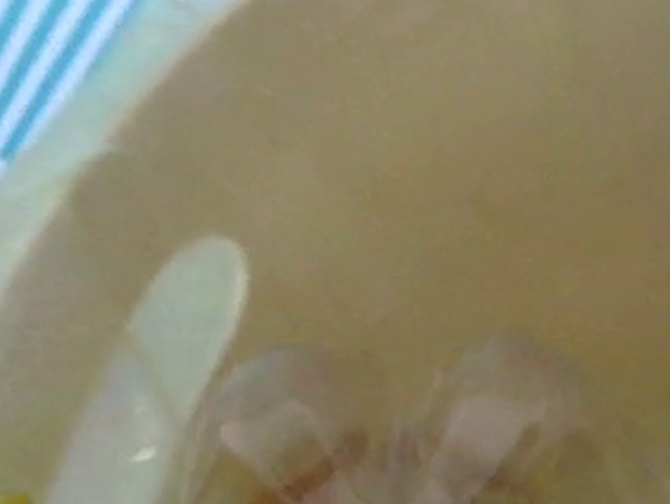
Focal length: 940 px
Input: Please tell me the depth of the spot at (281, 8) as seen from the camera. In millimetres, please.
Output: 141
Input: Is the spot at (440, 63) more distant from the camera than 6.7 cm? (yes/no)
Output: yes
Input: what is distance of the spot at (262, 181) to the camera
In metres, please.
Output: 0.153
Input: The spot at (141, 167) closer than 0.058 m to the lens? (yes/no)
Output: no
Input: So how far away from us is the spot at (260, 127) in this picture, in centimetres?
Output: 14.8
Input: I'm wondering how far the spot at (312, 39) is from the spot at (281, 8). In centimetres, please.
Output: 0.8
